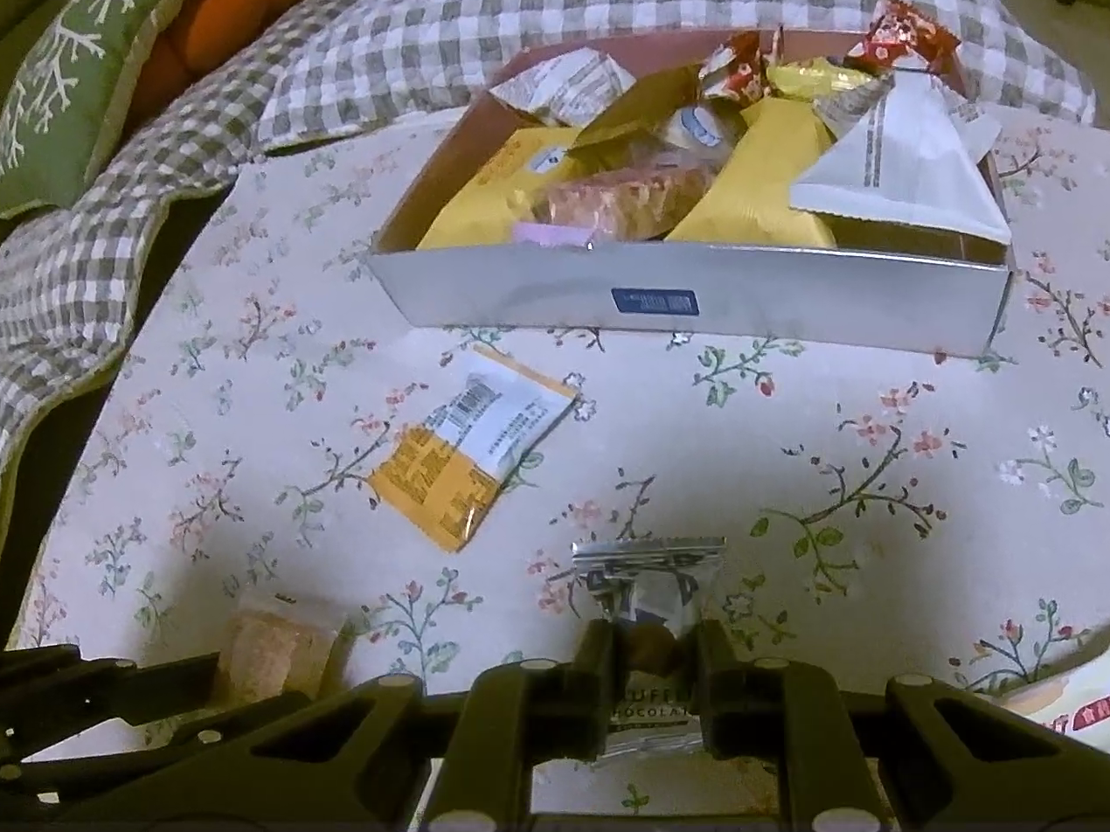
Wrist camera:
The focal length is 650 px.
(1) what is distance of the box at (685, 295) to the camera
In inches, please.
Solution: about 8.9 in
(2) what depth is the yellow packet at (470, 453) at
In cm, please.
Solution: about 22.7 cm
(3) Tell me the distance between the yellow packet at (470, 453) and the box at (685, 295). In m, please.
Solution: about 0.095 m
